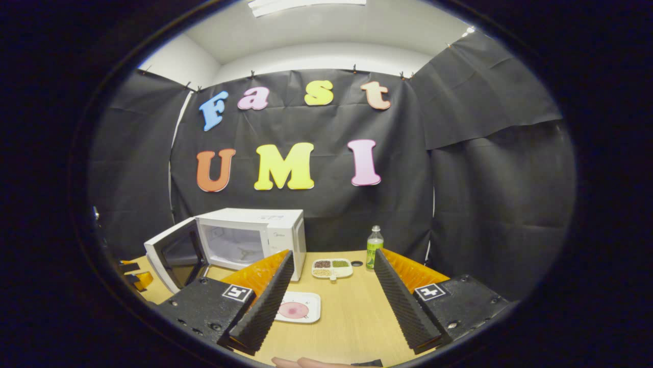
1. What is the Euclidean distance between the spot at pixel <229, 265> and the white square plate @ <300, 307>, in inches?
roughly 13.9 inches
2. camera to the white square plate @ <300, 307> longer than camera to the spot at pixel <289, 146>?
nope
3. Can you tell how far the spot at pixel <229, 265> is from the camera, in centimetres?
roughly 50.3 centimetres
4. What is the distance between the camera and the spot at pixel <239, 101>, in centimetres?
roughly 86.0 centimetres
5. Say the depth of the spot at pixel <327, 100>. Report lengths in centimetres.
roughly 96.4 centimetres
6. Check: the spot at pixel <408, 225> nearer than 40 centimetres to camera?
nope
